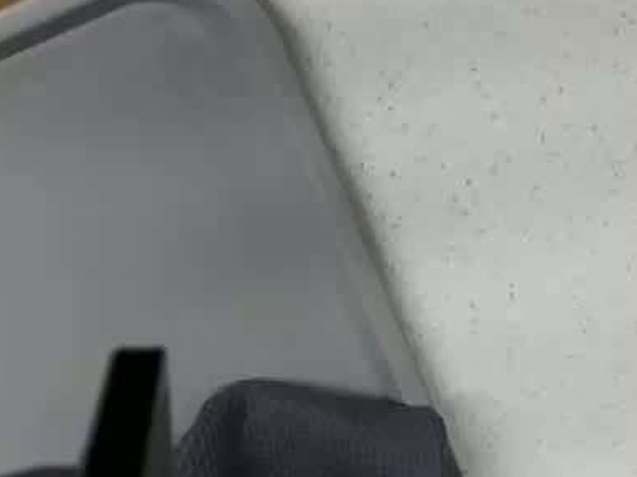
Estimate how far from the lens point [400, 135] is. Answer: 51.6 centimeters
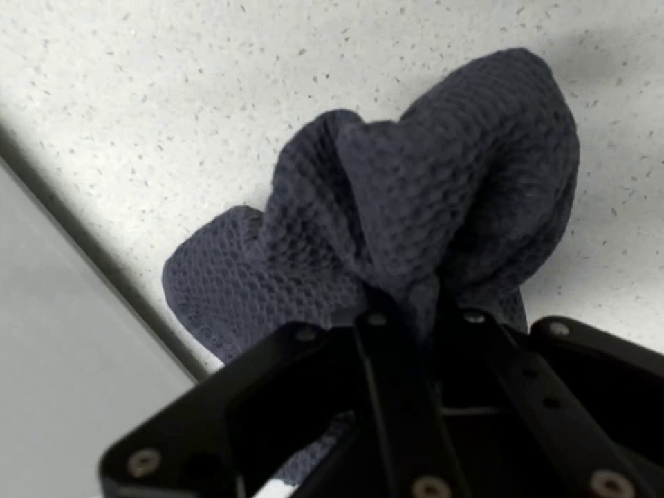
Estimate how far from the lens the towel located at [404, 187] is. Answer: 12.7 centimeters
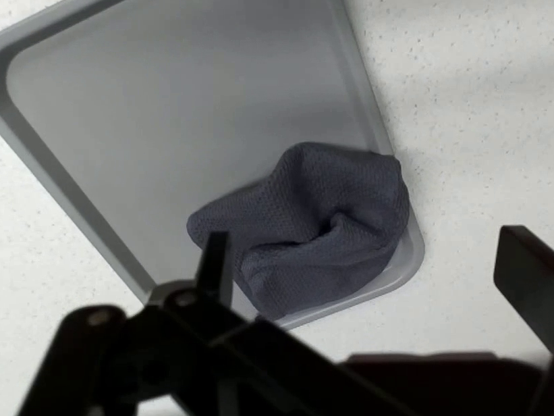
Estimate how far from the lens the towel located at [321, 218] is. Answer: 49.8 centimeters
